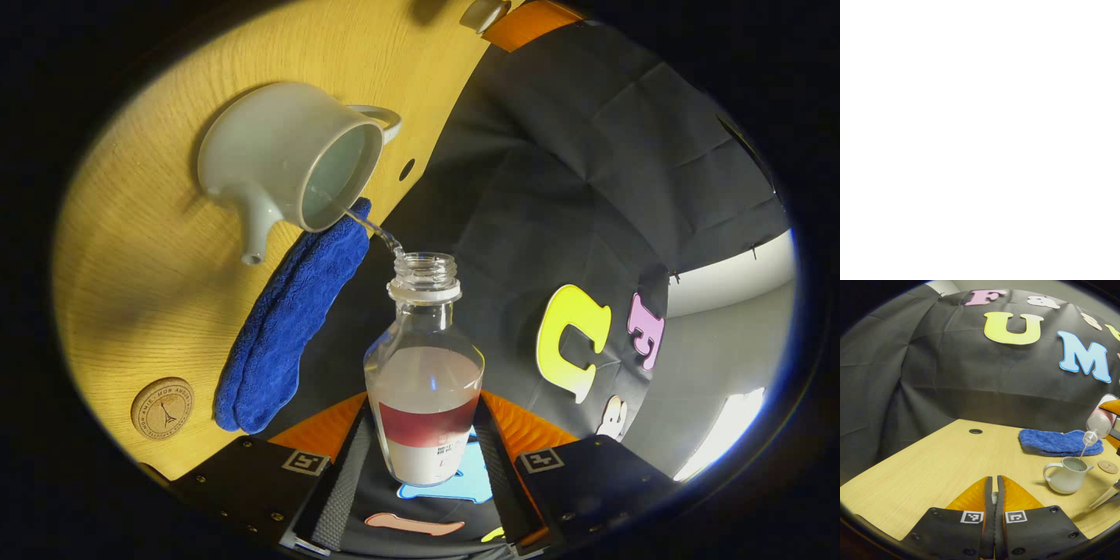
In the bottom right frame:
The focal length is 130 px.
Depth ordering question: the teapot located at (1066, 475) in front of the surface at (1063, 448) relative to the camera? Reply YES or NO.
YES

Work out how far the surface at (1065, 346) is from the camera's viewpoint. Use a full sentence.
The surface at (1065, 346) has a depth from the camera of 0.452 m.

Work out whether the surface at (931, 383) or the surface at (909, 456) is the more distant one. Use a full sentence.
Comparing the surface at (931, 383) with the surface at (909, 456), the object at greater depth is the surface at (931, 383).

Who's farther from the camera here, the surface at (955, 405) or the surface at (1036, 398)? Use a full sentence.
Comparing the surface at (1036, 398) and the surface at (955, 405), the more distant object is the surface at (955, 405).

